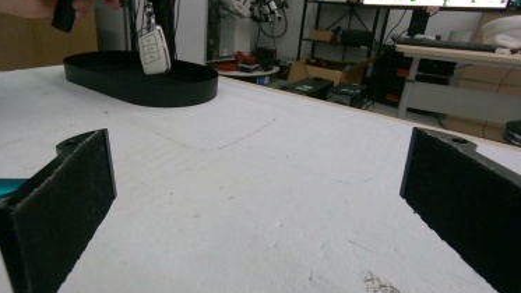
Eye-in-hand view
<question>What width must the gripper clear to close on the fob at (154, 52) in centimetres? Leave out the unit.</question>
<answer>3.7</answer>
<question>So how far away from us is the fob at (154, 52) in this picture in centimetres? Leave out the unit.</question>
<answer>40.3</answer>
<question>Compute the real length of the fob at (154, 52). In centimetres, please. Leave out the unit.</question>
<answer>5.8</answer>
